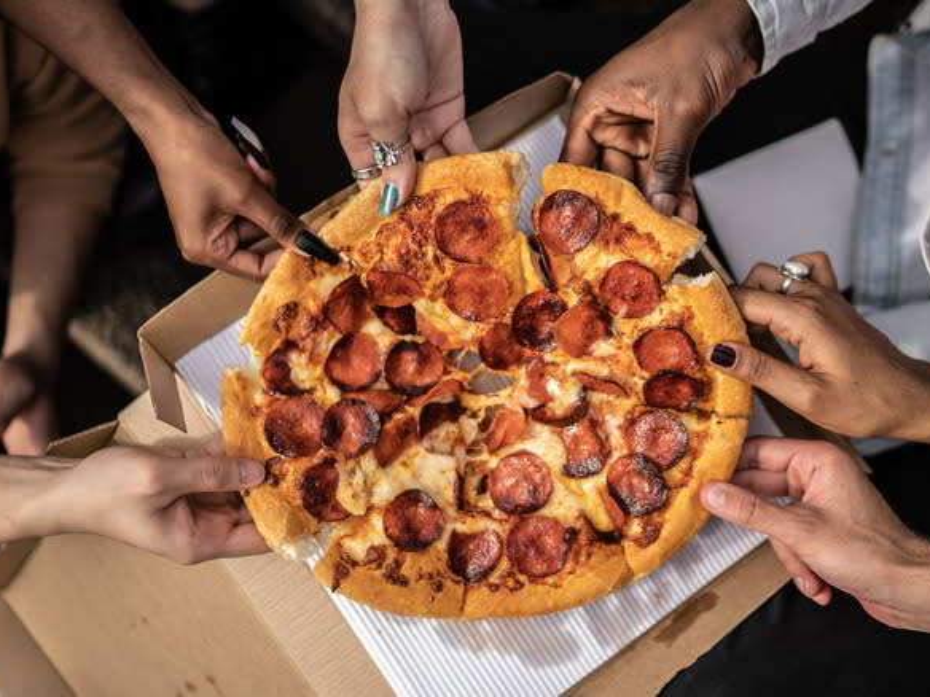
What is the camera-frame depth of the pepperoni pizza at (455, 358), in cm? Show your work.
Edge pixels: (222, 384), (751, 388)
Real size parallel to the image plane ≈ 31.2 cm
Size in the image = √((751 − 222)² + (388 − 384)²) = 529 px
Focal length ≈ 1050 px
Depth = focal length × real size ÷ size in the image = 1050 × 31.2 ÷ 529 = 61.9 cm
